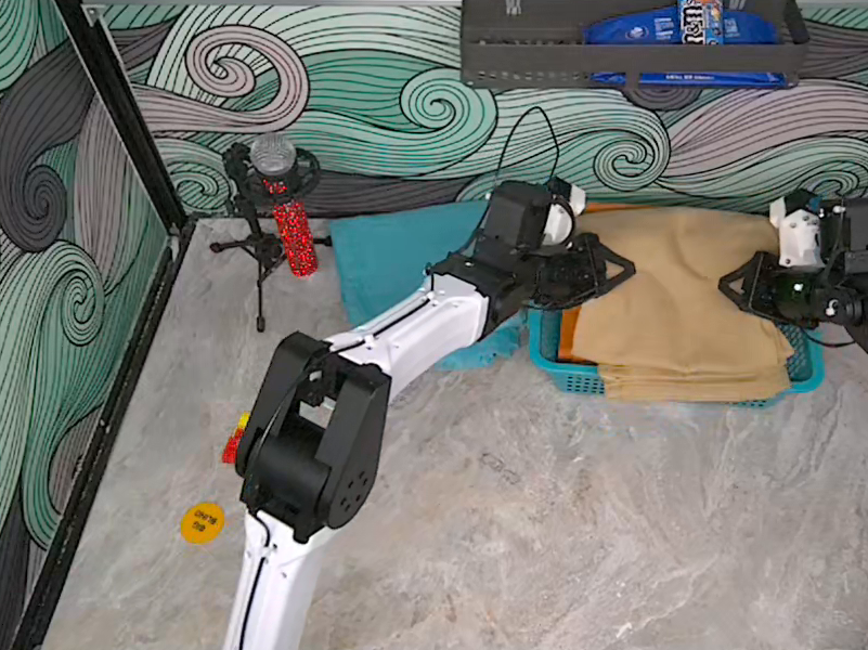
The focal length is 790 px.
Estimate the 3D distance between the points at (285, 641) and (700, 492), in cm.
51.1
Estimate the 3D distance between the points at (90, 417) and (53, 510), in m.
0.134
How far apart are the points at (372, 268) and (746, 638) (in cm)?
67.0
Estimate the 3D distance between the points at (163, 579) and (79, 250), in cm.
43.4
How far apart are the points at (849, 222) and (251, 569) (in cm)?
59.9
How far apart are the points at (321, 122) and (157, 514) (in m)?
0.577
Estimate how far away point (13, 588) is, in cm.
88.2
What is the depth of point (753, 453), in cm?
98.1
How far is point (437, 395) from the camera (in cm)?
102.7
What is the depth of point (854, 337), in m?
0.707
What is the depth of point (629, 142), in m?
1.186
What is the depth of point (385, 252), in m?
1.154
